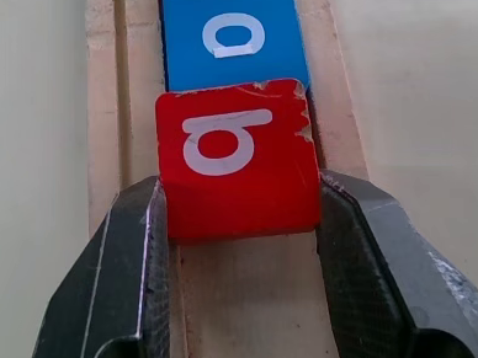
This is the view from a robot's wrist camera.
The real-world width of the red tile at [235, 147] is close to 3 centimeters.
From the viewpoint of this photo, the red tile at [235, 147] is 9 centimeters away.
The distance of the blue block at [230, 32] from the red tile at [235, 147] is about 3 centimeters.
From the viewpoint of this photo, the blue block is 11 centimeters away.
